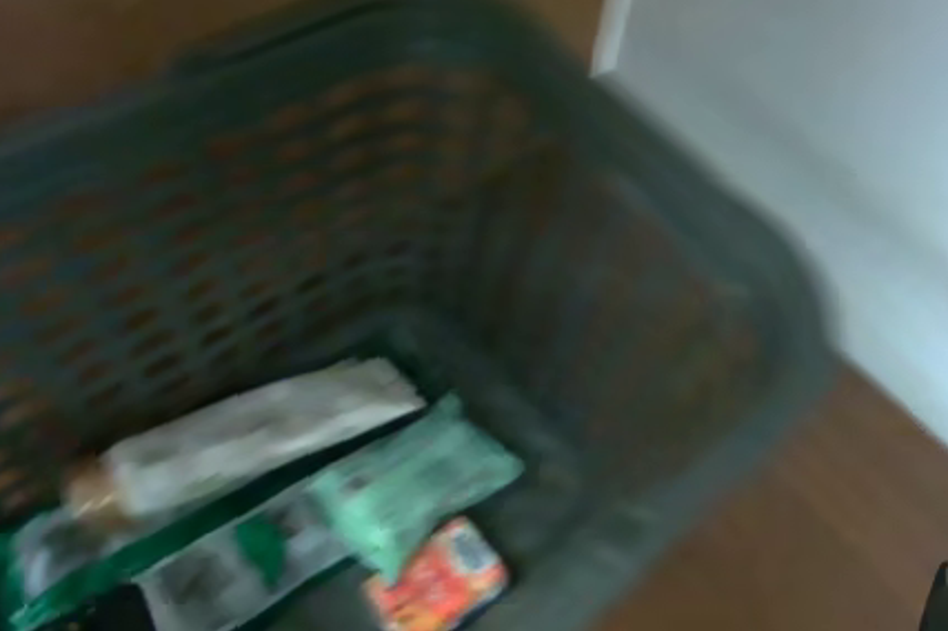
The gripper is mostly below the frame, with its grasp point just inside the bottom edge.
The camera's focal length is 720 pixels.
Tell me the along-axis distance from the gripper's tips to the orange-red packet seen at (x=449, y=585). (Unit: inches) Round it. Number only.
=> 11
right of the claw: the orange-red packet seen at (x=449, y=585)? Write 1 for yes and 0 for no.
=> 0
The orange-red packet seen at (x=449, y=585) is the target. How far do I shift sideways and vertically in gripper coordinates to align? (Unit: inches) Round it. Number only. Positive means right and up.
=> [-2, -10]
